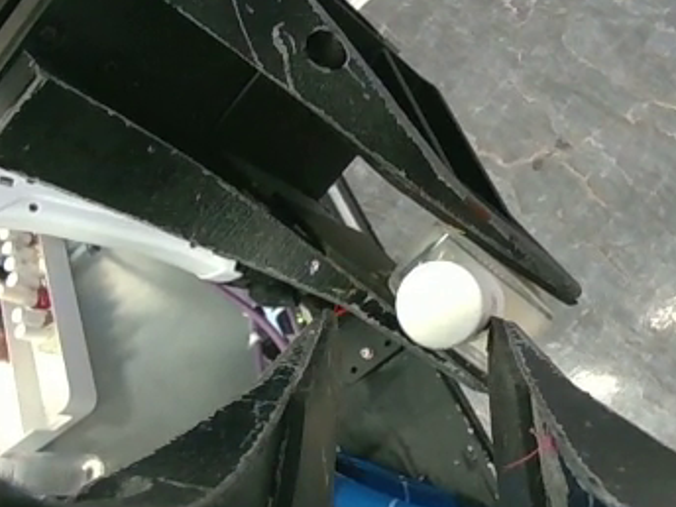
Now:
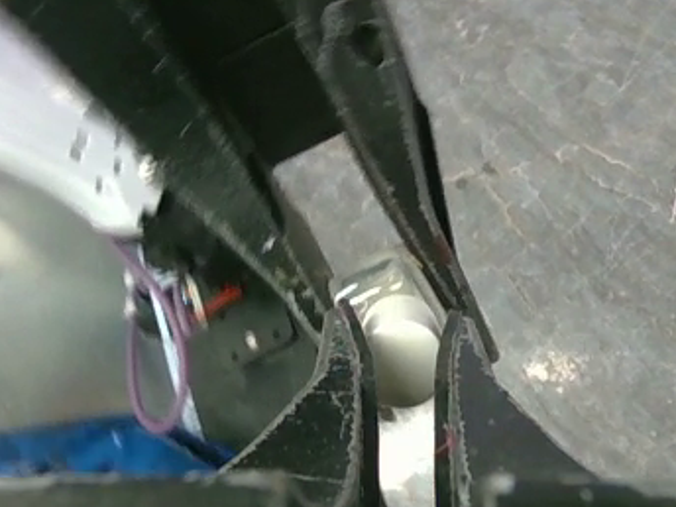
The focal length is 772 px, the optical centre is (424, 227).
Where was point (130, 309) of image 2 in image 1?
[254, 340]
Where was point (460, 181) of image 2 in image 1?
[536, 162]
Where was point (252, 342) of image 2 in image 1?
[367, 354]
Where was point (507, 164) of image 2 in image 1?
[579, 135]
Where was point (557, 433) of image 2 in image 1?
[673, 399]
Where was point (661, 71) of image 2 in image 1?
out of view
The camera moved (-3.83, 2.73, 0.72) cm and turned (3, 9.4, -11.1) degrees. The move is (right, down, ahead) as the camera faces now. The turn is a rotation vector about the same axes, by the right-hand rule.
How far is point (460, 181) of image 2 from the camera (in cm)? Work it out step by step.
In image 1: (536, 162)
Lens distortion: small
With the camera's turn undone = (536, 162) rotated by (-3, -9.4, 11.1) degrees = (416, 213)
Parallax in x = 416 - 460 = -44 px
Pixels from centre = 416 - 424 = -8 px
Depth = (focal length · move right - pixels from centre · move ahead) / parallax = (772 · (-3.83) - (-8) · 0.72) / (-44) = (-2956.76 - (-5.76)) / (-44) = -2951 / (-44) = 67.1 cm
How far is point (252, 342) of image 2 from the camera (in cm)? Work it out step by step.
In image 1: (367, 354)
Lens distortion: small
With the camera's turn undone = (367, 354) rotated by (-3, -9.4, 11.1) degrees = (208, 374)
Parallax in x = 208 - 252 = -44 px
Pixels from centre = 208 - 424 = -216 px
Depth = (focal length · move right - pixels from centre · move ahead) / parallax = (772 · (-3.83) - (-216) · 0.72) / (-44) = (-2956.76 - (-155.52)) / (-44) = -2801.24 / (-44) = 63.7 cm
